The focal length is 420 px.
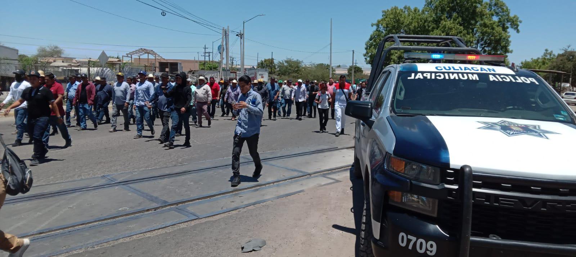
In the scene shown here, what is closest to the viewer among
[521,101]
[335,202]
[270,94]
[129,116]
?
[521,101]

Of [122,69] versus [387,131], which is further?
[122,69]

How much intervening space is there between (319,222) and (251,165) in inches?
126

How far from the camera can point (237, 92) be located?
14.5 metres

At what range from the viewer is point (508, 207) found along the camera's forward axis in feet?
8.58

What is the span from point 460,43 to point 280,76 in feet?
237

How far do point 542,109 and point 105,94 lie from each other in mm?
13117

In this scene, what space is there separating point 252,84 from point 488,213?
15.2m

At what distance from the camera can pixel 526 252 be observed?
2592 mm

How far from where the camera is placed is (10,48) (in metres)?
36.8

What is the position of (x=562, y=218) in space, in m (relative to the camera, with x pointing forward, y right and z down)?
(2.62, 1.71, 0.56)

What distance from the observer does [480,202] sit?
104 inches

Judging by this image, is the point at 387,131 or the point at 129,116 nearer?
the point at 387,131

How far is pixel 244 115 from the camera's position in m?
6.65

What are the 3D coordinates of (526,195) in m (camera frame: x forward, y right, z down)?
(2.58, 1.46, 0.41)

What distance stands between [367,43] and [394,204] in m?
43.8

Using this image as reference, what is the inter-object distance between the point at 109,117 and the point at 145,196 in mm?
10545

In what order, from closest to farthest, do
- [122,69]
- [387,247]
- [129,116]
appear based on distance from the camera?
[387,247]
[129,116]
[122,69]

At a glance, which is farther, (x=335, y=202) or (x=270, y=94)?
(x=270, y=94)

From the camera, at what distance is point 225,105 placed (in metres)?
19.0

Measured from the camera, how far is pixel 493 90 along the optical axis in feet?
13.7

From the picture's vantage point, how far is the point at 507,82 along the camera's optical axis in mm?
4250

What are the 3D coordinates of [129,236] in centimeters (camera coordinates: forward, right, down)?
(460, -173, 117)
